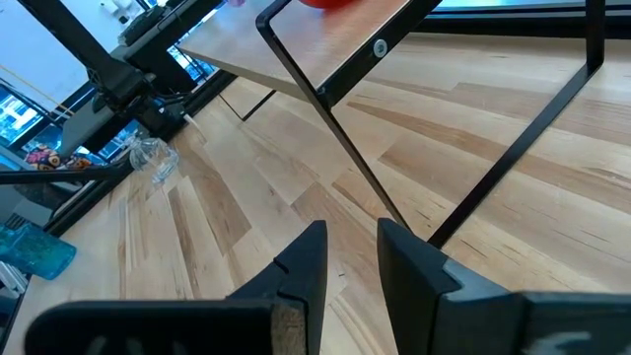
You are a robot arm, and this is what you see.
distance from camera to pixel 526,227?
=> 19.7 cm
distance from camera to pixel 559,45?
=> 27.5 cm
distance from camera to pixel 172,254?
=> 39.1 cm
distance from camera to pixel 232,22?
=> 33.7 cm
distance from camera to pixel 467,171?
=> 24.5 cm
